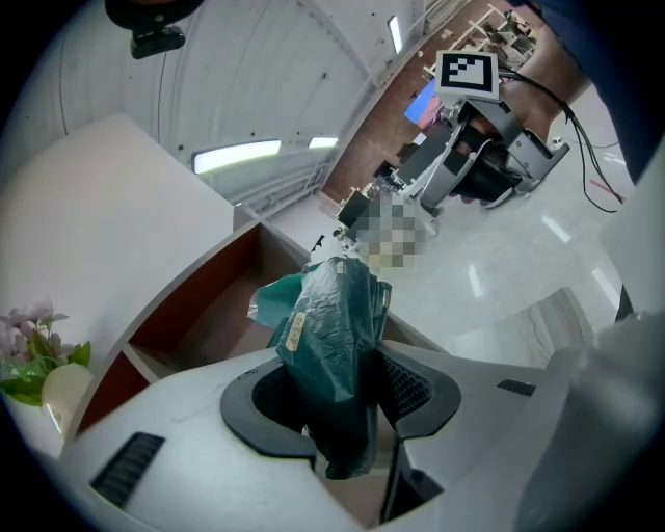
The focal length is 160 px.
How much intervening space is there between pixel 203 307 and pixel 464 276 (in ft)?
5.80

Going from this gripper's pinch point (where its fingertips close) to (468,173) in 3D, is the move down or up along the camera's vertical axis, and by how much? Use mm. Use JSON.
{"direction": "up", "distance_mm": 167}

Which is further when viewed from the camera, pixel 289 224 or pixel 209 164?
pixel 289 224

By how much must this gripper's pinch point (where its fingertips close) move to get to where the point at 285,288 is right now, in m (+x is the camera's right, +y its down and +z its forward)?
(-0.050, -0.034, 0.018)

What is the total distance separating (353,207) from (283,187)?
6.204ft

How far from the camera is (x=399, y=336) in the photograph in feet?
0.99

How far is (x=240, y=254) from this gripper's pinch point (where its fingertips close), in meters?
0.23

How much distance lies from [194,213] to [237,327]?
1.021 ft

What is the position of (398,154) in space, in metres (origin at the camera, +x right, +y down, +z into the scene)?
(1.249, -2.226, 2.611)

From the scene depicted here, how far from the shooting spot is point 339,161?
431.4cm

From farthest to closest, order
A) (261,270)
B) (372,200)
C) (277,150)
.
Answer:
(372,200), (277,150), (261,270)

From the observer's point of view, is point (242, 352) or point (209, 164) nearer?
point (242, 352)

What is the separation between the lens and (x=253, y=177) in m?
2.31

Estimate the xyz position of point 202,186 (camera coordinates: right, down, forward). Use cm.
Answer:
(-40.2, -23.9, 35.7)

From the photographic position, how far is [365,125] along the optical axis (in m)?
3.50

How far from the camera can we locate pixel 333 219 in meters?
4.86

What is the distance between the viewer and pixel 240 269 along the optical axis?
29.1 cm

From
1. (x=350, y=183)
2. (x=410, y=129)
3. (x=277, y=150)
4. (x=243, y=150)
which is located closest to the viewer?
(x=243, y=150)

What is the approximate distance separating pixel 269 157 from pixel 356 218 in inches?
74.65

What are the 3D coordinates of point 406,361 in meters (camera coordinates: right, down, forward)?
(0.038, 0.051, 0.073)

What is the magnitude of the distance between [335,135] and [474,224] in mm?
4171

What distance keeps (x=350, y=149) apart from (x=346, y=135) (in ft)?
1.37

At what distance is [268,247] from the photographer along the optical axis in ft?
0.91

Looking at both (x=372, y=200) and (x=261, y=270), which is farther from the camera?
(x=372, y=200)

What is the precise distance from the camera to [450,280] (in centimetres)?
138.4

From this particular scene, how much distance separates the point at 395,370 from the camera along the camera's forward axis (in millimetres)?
75

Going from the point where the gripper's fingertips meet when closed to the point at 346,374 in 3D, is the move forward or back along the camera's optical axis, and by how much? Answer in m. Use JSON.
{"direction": "back", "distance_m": 0.039}
